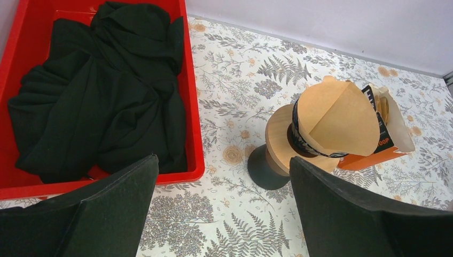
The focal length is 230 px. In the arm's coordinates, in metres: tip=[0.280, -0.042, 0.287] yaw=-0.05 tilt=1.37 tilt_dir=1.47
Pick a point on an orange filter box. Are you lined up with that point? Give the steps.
Orange filter box: pixel (395, 145)
Spot straight below the gripper: (188, 216)
Error right in the picture ≈ 0.334 m
Error up in the picture ≈ 0.108 m
Picture right, in the arm's axes = (cos(yaw), sin(yaw)) = (cos(-0.05), sin(-0.05)) = (0.999, -0.050)
Picture up, in the arm's axes = (-sin(yaw), cos(yaw)) = (0.050, 0.999)
Move = error right × picture right + error up × picture up = 0.334 × (0.999, -0.050) + 0.108 × (0.050, 0.999) = (0.339, 0.091) m
Target = tip + move = (0.280, -0.042) + (0.339, 0.091) = (0.619, 0.049) m
Length of the move = √(0.339² + 0.091²) = 0.351 m
Lined up (within 0.02 m)? 0.351 ≥ 0.02, so no
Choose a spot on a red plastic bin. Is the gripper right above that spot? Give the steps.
Red plastic bin: pixel (25, 53)
Spot straight below the gripper: (188, 216)
Error right in the picture ≈ -0.298 m
Error up in the picture ≈ 0.242 m
Picture right, in the arm's axes = (cos(yaw), sin(yaw)) = (cos(-0.05), sin(-0.05)) = (0.999, -0.050)
Picture up, in the arm's axes = (-sin(yaw), cos(yaw)) = (0.050, 0.999)
Move = error right × picture right + error up × picture up = -0.298 × (0.999, -0.050) + 0.242 × (0.050, 0.999) = (-0.286, 0.257) m
Target = tip + move = (0.280, -0.042) + (-0.286, 0.257) = (-0.006, 0.215) m
Length of the move = √((-0.286)² + 0.257²) = 0.385 m
Lined up (within 0.02 m)? 0.385 ≥ 0.02, so no
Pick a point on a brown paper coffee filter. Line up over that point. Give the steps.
Brown paper coffee filter: pixel (338, 125)
Spot straight below the gripper: (188, 216)
Error right in the picture ≈ 0.178 m
Error up in the picture ≈ 0.098 m
Picture right, in the arm's axes = (cos(yaw), sin(yaw)) = (cos(-0.05), sin(-0.05)) = (0.999, -0.050)
Picture up, in the arm's axes = (-sin(yaw), cos(yaw)) = (0.050, 0.999)
Move = error right × picture right + error up × picture up = 0.178 × (0.999, -0.050) + 0.098 × (0.050, 0.999) = (0.183, 0.089) m
Target = tip + move = (0.280, -0.042) + (0.183, 0.089) = (0.463, 0.047) m
Length of the move = √(0.183² + 0.089²) = 0.203 m
Lined up already (within 0.02 m)? 0.203 ≥ 0.02, so no
